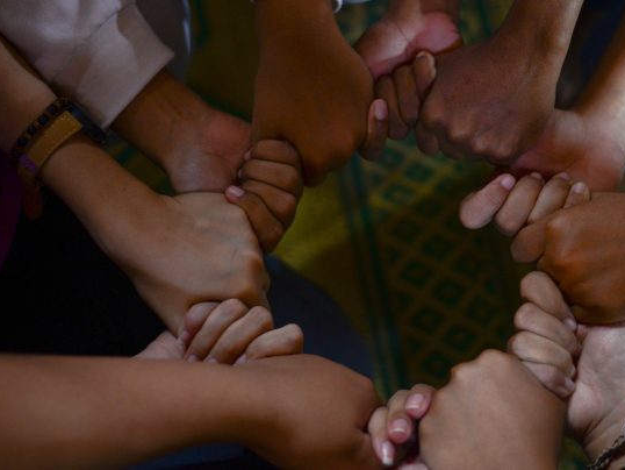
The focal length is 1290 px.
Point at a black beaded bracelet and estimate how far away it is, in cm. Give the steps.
Pixel: (38, 127)
Opposite edges: (11, 156), (65, 98)
Span in pixels = √((65 - 11)² + (156 - 98)²) = 79 px
Actual span ≈ 5.0 cm
Depth = focal length × actual span / span in pixels = 1290 × 5.0 / 79 = 81.6 cm
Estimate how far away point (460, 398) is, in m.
0.782
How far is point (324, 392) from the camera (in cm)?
75.1
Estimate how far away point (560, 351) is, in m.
0.800
